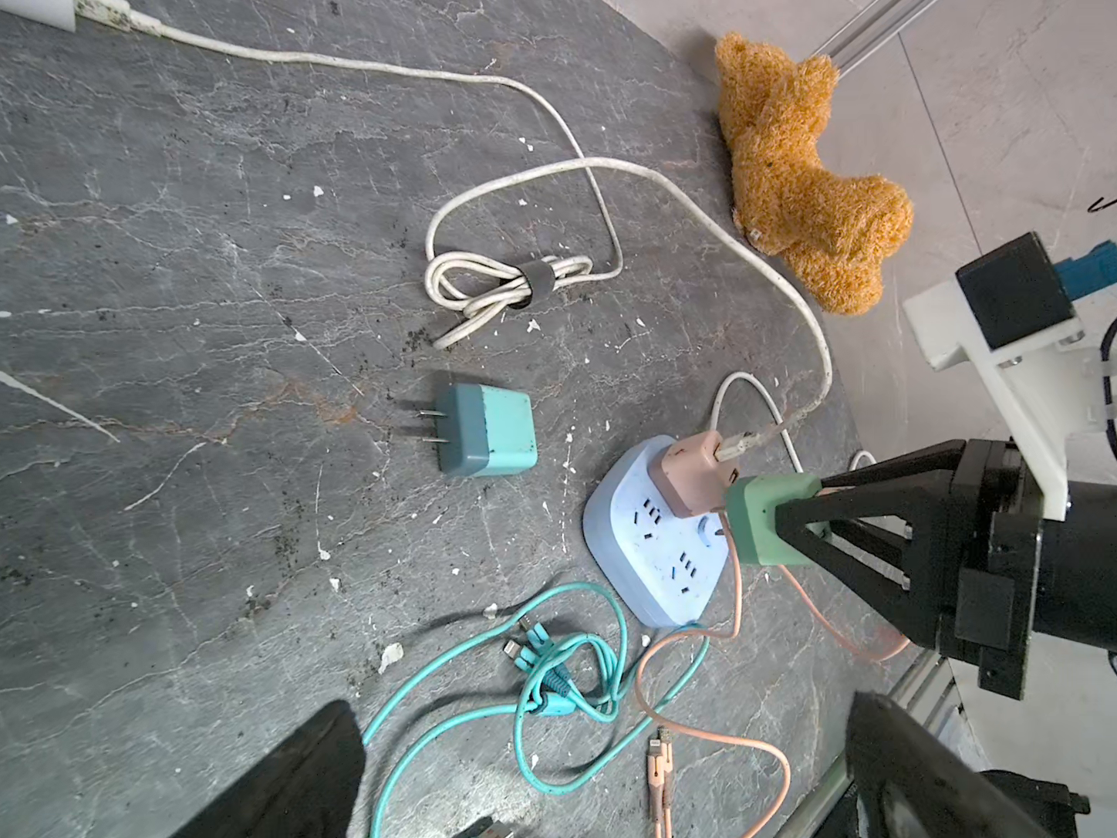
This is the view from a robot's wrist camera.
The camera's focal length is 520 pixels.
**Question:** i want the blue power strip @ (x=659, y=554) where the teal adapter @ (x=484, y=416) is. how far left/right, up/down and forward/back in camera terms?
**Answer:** 3.7 inches left / 3.0 inches up / 2.1 inches back

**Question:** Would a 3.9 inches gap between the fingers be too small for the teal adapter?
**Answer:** no

